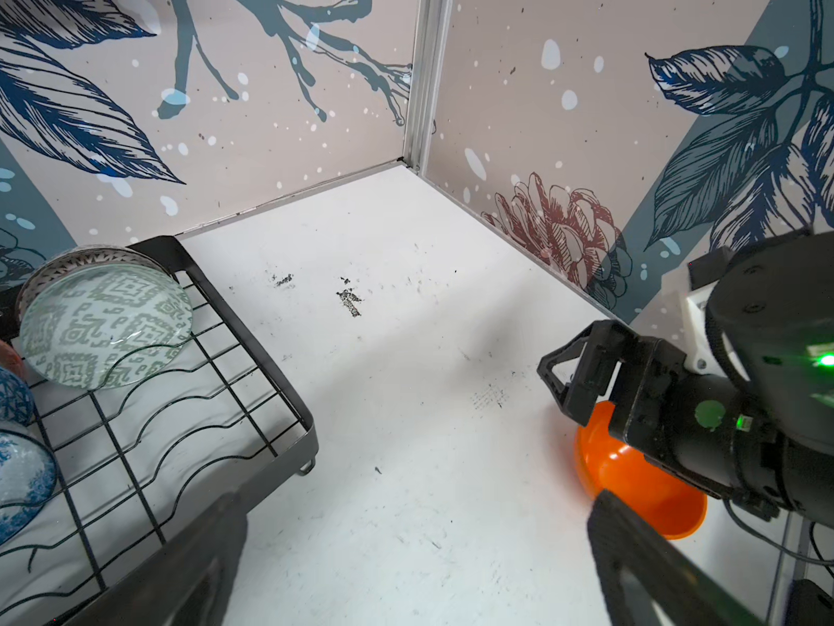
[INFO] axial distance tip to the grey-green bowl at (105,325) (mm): 244
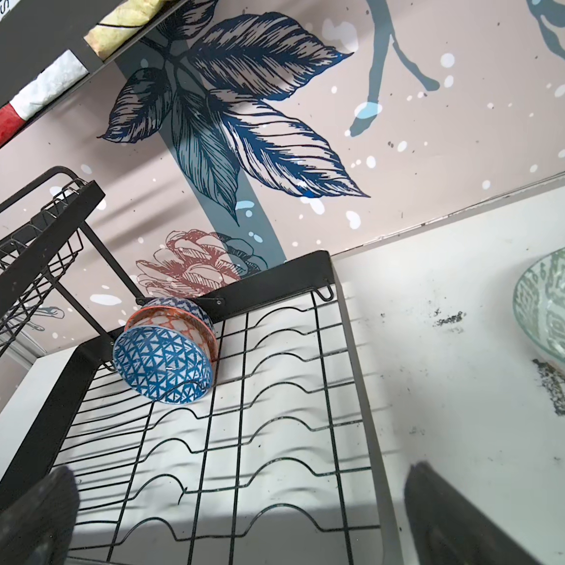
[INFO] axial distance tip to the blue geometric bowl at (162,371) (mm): 243
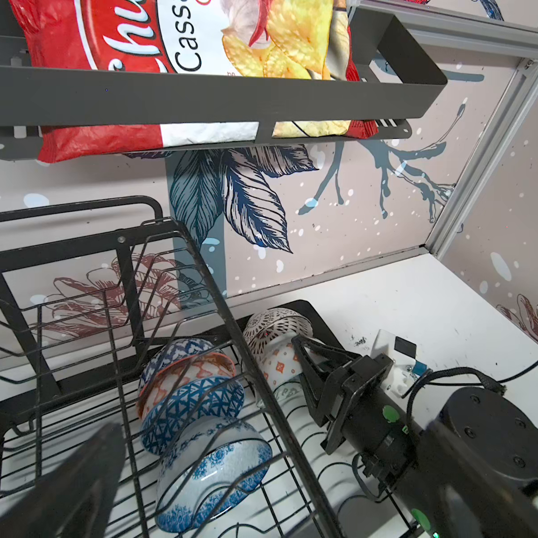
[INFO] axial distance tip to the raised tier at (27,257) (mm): 159
